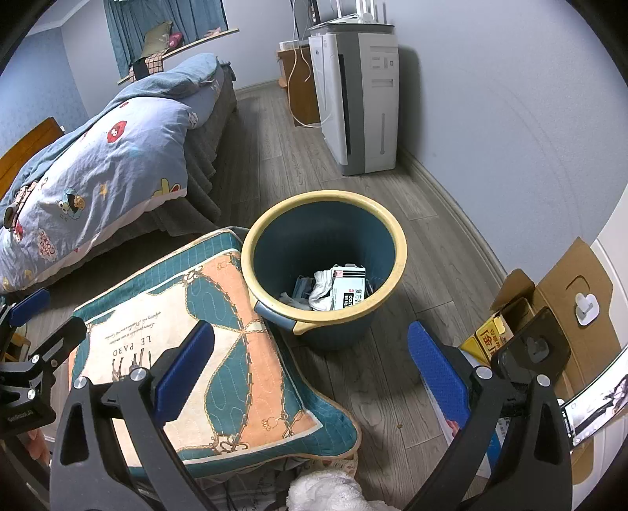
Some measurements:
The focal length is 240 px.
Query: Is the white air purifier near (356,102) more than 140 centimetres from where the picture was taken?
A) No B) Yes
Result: A
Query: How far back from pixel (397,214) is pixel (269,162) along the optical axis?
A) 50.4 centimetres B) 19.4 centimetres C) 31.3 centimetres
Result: C
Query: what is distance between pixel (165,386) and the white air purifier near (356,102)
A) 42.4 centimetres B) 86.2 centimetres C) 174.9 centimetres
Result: B
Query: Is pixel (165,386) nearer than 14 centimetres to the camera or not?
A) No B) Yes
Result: B
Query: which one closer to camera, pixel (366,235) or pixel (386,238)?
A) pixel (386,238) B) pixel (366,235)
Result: A
